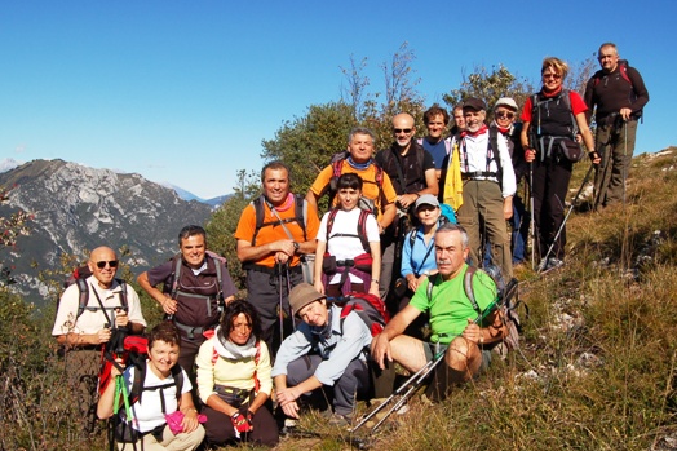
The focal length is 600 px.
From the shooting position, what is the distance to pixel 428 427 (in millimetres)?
3901

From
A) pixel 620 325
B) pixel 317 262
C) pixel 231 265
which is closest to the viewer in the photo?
pixel 620 325

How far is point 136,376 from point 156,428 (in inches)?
19.7

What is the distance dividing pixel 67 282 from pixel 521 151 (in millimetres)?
5969

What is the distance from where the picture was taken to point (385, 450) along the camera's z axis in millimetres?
3926

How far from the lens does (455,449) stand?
3.60 metres

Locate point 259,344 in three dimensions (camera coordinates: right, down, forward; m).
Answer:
(-0.76, 1.13, 5.76)

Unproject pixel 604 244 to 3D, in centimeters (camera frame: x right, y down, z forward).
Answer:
(325, 24, 718)

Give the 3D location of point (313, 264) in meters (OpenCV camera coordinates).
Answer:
(-0.27, 0.42, 6.57)

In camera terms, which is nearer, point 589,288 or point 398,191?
point 589,288

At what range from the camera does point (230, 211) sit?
93.3 ft

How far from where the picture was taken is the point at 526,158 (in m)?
7.89

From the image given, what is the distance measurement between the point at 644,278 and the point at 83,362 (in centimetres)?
538

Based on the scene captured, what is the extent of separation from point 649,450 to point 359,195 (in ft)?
12.8

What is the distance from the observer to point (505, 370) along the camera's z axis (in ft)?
14.4

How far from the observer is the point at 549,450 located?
327cm

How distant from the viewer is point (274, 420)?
5517 millimetres

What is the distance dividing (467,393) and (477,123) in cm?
378

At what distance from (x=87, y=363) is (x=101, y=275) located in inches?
34.5

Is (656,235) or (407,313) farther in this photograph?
(656,235)

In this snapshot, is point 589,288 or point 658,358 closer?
point 658,358

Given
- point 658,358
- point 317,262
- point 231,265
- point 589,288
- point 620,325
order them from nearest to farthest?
1. point 658,358
2. point 620,325
3. point 589,288
4. point 317,262
5. point 231,265

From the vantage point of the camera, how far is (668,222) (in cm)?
688
